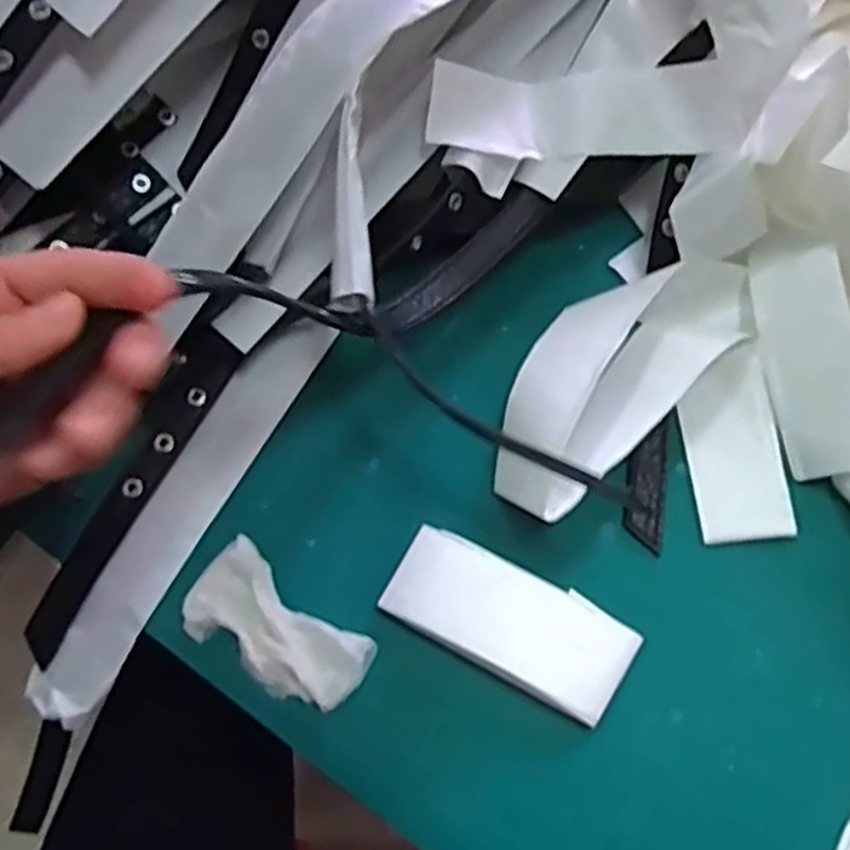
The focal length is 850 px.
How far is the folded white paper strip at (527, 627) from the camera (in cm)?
41.1
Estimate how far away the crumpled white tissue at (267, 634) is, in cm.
41.3
